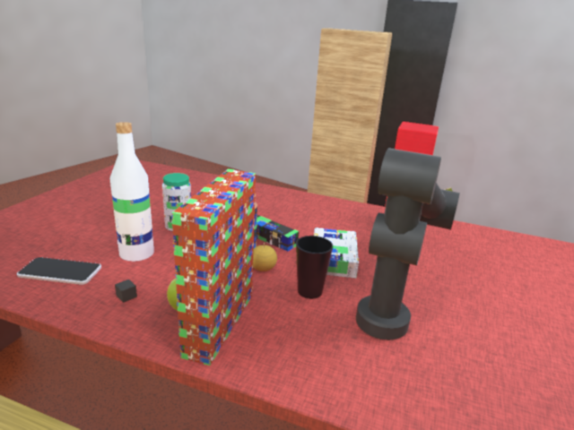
- What's the distance between the cup @ [312, 264] and the cube @ [126, 290]? I need it in millimeters.
- 360 mm
- So how far is the bottle @ [131, 200] from the phone @ [59, 270]? I need it in millimeters.
- 210 mm
- Can you tell if the point at [121, 174] is more than 1600 mm away from the camera? Reply YES or NO.
- NO
- Please compute the straight-line distance between the point at [120, 209] and the point at [230, 346]. I need it in millimeters.
- 390 mm
